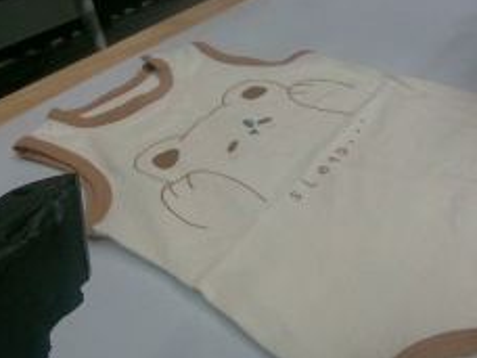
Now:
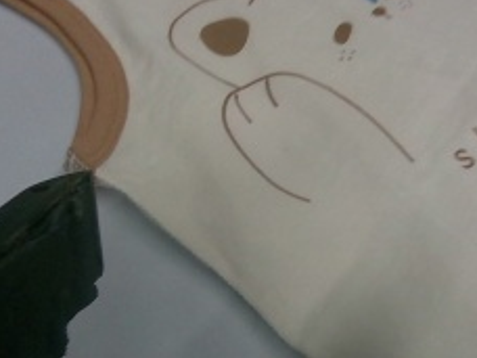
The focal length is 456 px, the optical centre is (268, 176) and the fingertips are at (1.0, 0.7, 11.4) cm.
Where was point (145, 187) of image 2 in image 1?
[119, 232]
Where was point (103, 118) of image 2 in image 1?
[98, 207]
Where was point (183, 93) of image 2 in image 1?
[141, 189]
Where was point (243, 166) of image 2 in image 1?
[172, 217]
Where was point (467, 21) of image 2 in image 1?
[306, 128]
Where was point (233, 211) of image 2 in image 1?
[165, 237]
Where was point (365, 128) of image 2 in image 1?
[240, 190]
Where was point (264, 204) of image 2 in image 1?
[182, 231]
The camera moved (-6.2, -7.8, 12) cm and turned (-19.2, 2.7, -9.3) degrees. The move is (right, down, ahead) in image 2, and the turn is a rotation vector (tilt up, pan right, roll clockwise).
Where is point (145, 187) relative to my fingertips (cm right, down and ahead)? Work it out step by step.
Same point in image 1: (119, 232)
Lens distortion: small
Without the rotation = (119, 232) rotated by (19.2, -2.7, 9.3) degrees = (96, 50)
Shift in y = 50 − 187 = -137 px
Pixels from centre = 50 − 176 = -126 px
Depth = (focal length × move down − pixels from centre × move ahead) ÷ shift = (456 × (-7.8) − (-126) × 12) ÷ (-137) = (-3556.8 − (-1512)) ÷ (-137) = -2044.8 ÷ (-137) = 14.9 cm
Right of the camera = (x − centre x) × depth ÷ focal length = (145 − 268) × 14.9 ÷ 456 = -4.0 cm
Down from the camera = (y − centre y) × depth ÷ focal length = (187 − 176) × 14.9 ÷ 456 = 0.4 cm
From the fingertips = (right, down, depth) − fingertips = (-4.0, 0.4, 14.9) − (1.0, 0.7, 11.4) = (-5.0, -0.3, 3.5) cm
Between the fingers? no
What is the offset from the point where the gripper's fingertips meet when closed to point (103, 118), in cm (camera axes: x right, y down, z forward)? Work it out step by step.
Same point in image 1: (98, 207)
Lens distortion: small
Without the rotation = (98, 207) rotated by (19.2, -2.7, 9.3) degrees = (75, 19)
Shift in y = 19 − 118 = -99 px
Pixels from centre = 19 − 176 = -157 px
Depth = (focal length × move down − pixels from centre × move ahead) ÷ shift = (456 × (-7.8) − (-157) × 12) ÷ (-99) = (-3556.8 − (-1884)) ÷ (-99) = -1672.8 ÷ (-99) = 16.9 cm
Right of the camera = (x − centre x) × depth ÷ focal length = (103 − 268) × 16.9 ÷ 456 = -6.1 cm
Down from the camera = (y − centre y) × depth ÷ focal length = (118 − 176) × 16.9 ÷ 456 = -2.1 cm
From the fingertips = (right, down, depth) − fingertips = (-6.1, -2.1, 16.9) − (1.0, 0.7, 11.4) = (-7.1, -2.8, 5.5) cm
Between the fingers? no
